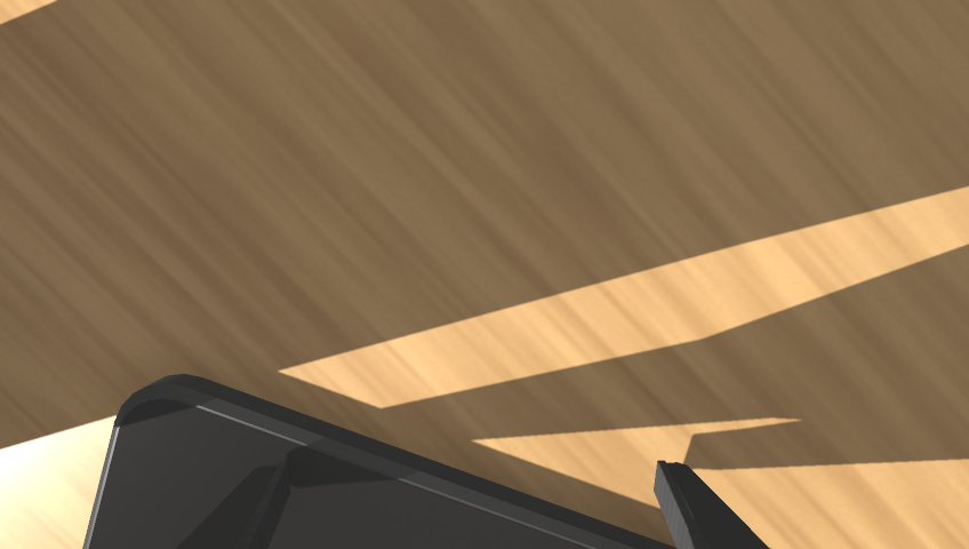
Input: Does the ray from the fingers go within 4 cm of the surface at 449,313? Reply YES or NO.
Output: YES
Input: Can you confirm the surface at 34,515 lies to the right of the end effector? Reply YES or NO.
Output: NO
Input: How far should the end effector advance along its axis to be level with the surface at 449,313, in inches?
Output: 0.5 in along the approach axis.
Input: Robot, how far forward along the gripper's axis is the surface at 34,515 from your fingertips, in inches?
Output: Looks like 0.4 in.
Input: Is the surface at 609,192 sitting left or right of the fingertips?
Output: Looks like right.
